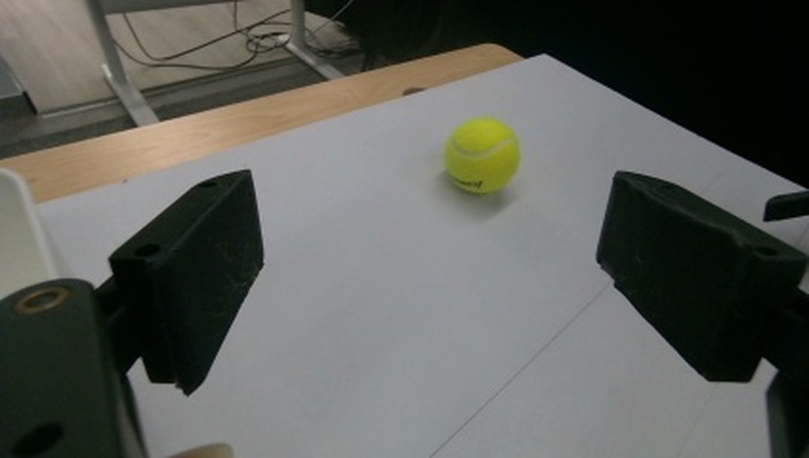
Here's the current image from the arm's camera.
Query: Width of the ball @ column 483, row 153 please.
Result: About 6.2 cm.
